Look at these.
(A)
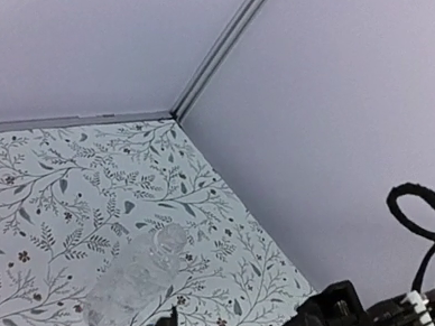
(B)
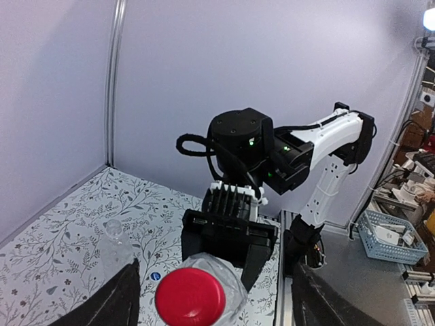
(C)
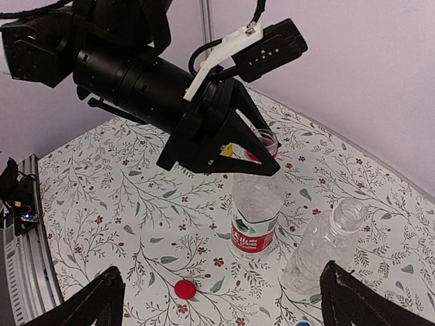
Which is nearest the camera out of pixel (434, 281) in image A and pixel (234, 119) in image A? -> Pixel (434, 281) in image A
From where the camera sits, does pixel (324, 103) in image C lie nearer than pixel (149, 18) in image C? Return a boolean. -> False
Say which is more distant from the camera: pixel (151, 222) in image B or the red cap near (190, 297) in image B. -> Pixel (151, 222) in image B
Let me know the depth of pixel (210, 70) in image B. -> 0.701 m
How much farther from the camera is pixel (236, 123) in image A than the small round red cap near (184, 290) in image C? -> 0.586 m
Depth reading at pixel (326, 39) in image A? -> 0.738 m
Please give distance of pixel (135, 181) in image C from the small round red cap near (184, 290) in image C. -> 0.264 m
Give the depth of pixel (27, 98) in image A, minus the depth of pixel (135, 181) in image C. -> 0.124 m
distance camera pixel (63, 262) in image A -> 0.494 m
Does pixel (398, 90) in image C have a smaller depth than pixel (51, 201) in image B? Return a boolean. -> True
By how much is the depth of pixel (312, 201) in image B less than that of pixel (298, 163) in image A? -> 0.278 m
